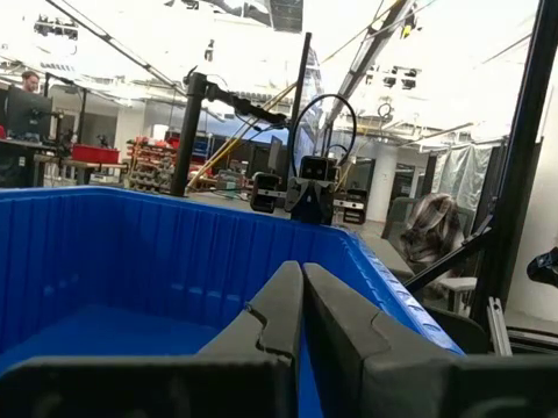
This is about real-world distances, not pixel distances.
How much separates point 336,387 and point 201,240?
0.56 meters

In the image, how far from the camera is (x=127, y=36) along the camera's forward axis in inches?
192.57

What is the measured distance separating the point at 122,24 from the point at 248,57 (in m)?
1.70

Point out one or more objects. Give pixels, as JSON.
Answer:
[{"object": "bin", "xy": [44, 256]}]

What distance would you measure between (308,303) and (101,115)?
5710 millimetres

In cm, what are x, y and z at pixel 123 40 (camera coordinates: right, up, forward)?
(-205.2, 223.1, 489.7)

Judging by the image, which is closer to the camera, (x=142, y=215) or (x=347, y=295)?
(x=347, y=295)

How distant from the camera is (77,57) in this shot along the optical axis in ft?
16.18

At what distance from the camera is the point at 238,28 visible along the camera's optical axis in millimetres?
4887

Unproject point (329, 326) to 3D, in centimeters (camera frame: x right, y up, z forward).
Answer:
(1.0, -2.4, 7.5)

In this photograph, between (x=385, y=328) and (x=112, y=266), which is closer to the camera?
(x=385, y=328)

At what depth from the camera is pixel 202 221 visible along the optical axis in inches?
24.07

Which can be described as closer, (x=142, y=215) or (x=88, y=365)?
(x=88, y=365)

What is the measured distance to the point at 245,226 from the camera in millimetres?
604

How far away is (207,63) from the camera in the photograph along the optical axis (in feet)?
16.31

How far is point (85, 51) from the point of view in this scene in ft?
16.11

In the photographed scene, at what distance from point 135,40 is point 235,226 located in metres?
5.20

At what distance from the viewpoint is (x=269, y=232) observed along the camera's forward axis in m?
0.60
